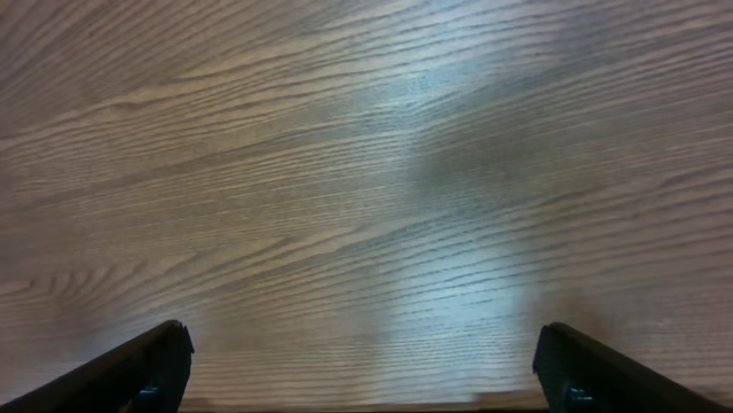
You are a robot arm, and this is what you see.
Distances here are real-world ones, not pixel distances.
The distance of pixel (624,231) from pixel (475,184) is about 12 cm.
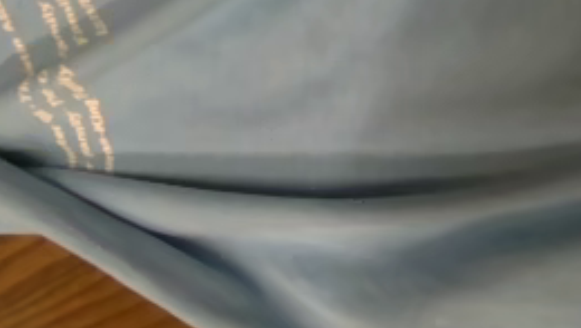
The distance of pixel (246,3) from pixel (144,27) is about 4 cm.
